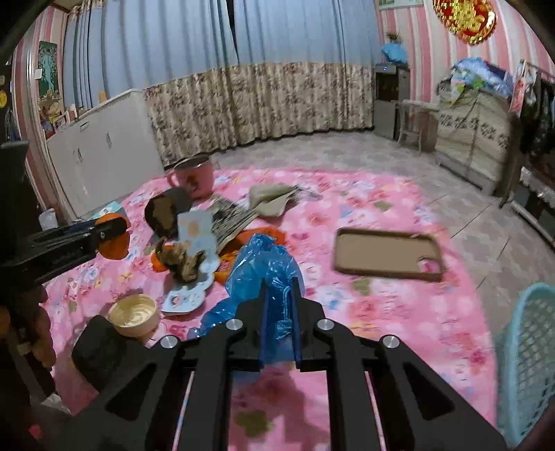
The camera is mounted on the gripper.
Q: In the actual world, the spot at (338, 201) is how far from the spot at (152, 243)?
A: 316 millimeters.
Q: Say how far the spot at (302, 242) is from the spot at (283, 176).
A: 201 millimeters.
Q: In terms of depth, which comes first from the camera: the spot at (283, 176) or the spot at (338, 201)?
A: The spot at (338, 201).
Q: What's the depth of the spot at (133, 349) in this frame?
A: 146 millimeters.
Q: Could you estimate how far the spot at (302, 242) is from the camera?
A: 279 millimeters.
